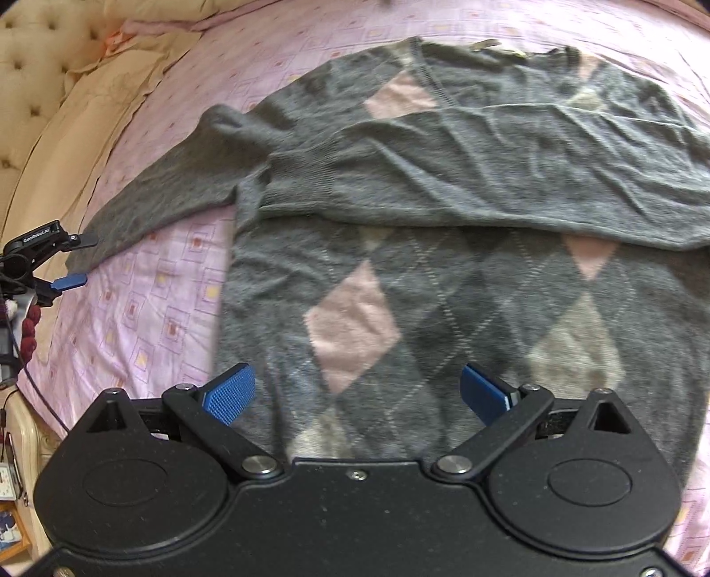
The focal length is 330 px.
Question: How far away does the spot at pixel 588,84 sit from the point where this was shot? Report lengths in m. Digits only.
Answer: 0.18

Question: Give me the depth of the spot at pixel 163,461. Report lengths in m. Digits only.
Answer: 0.05

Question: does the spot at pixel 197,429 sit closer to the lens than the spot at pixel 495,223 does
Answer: yes

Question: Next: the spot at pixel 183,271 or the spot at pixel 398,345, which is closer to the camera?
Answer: spot at pixel 398,345

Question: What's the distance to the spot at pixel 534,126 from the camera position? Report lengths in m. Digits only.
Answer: 0.19

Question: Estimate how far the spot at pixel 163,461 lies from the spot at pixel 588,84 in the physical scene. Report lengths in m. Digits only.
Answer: 0.33

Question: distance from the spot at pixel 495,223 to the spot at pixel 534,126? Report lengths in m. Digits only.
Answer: 0.08

